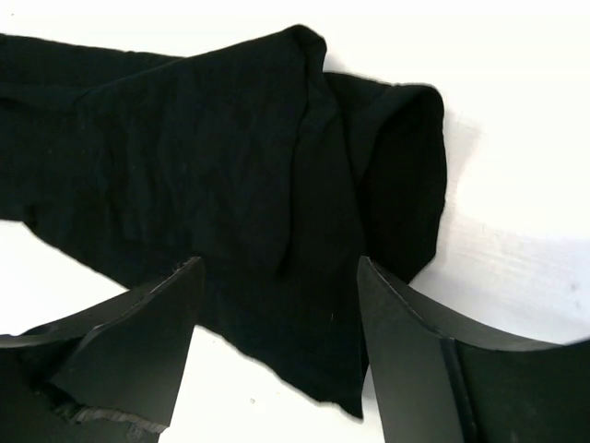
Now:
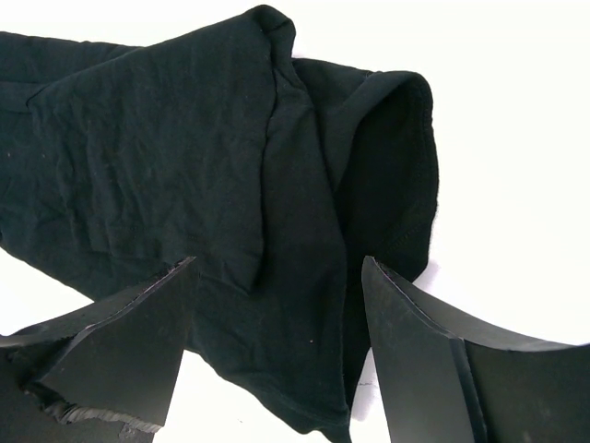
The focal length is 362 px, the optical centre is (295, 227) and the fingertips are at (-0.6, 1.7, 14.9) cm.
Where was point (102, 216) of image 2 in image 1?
[137, 207]
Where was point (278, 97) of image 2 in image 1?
[309, 103]
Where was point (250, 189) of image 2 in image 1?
[280, 182]
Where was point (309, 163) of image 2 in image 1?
[335, 160]
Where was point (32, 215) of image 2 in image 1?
[69, 205]
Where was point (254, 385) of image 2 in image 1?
[276, 358]
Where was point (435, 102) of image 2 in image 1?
[446, 113]
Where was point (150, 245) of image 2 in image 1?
[181, 233]
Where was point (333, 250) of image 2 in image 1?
[353, 238]
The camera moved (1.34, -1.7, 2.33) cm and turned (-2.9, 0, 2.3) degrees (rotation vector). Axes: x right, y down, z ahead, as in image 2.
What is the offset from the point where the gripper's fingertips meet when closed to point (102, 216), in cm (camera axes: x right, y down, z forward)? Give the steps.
In image 1: (137, 207)
Lens distortion: small
Corrected for the turn = (137, 207) rotated by (2.9, 0, -2.3) degrees = (135, 195)
Parallax in x = 135 − 102 = 33 px
Pixels from centre = 135 − 295 = -160 px
Depth = (focal length × move right − pixels from centre × move ahead) / parallax = (362 × 1.34 − (-160) × 2.33) / 33 = (485.08 − (-372.8)) / 33 = 857.88 / 33 = 26.0 cm
Right of the camera = (x − centre x) × depth / focal length = (102 − 295) × 26.0 / 362 = -13.9 cm
Down from the camera = (y − centre y) × depth / focal length = (216 − 227) × 26.0 / 362 = -0.8 cm
From the fingertips = (right, down, depth) − fingertips = (-13.9, -0.8, 26.0) − (-0.6, 1.7, 14.9) = (-13.3, -2.5, 11.1) cm
Between the fingers? no
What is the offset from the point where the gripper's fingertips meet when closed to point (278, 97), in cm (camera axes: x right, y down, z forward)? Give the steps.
In image 1: (309, 103)
Lens distortion: small
Corrected for the turn = (309, 103) rotated by (2.9, 0, -2.3) degrees = (304, 82)
Parallax in x = 304 − 278 = 26 px
Pixels from centre = 304 − 295 = 9 px
Depth = (focal length × move right − pixels from centre × move ahead) / parallax = (362 × 1.34 − 9 × 2.33) / 26 = (485.08 − 20.97) / 26 = 464.11 / 26 = 17.9 cm
Right of the camera = (x − centre x) × depth / focal length = (278 − 295) × 17.9 / 362 = -0.8 cm
Down from the camera = (y − centre y) × depth / focal length = (97 − 227) × 17.9 / 362 = -6.4 cm
From the fingertips = (right, down, depth) − fingertips = (-0.8, -6.4, 17.9) − (-0.6, 1.7, 14.9) = (-0.2, -8.1, 3.0) cm
Between the fingers? no
